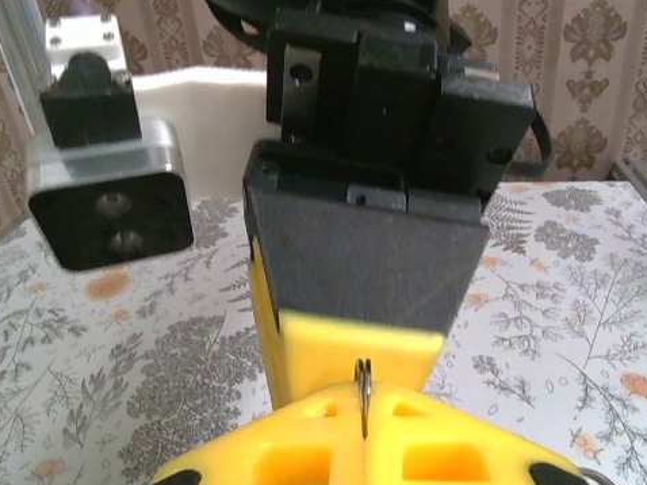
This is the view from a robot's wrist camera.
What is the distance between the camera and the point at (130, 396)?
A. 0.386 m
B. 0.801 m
A
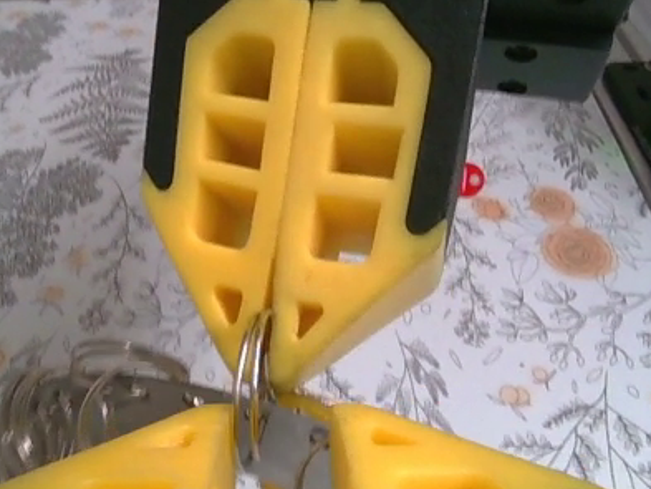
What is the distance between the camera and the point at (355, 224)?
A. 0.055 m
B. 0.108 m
B
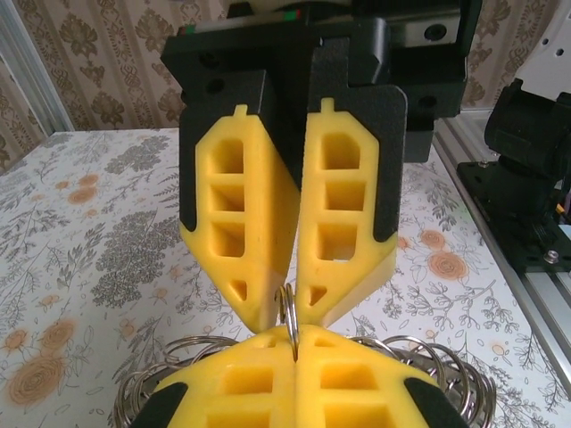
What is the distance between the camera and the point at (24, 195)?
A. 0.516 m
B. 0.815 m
A
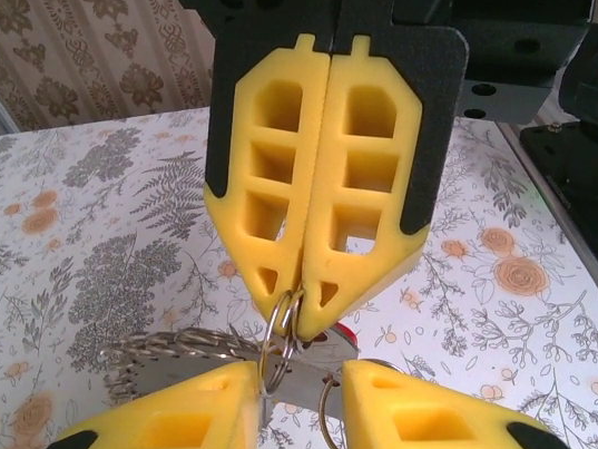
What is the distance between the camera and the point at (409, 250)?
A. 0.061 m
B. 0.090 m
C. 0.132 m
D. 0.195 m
B
